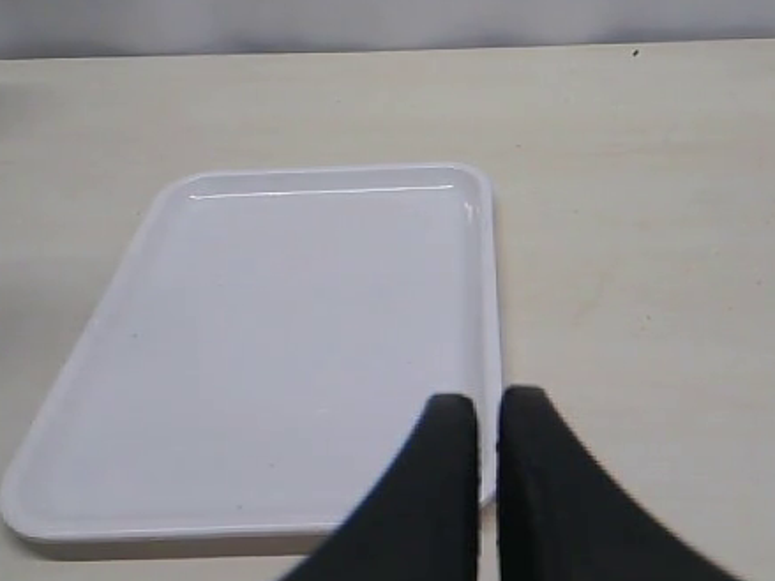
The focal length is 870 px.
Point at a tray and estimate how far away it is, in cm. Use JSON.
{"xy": [274, 331], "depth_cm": 43.0}
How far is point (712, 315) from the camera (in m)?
0.433
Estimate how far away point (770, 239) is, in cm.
48.5
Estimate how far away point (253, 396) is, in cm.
39.2
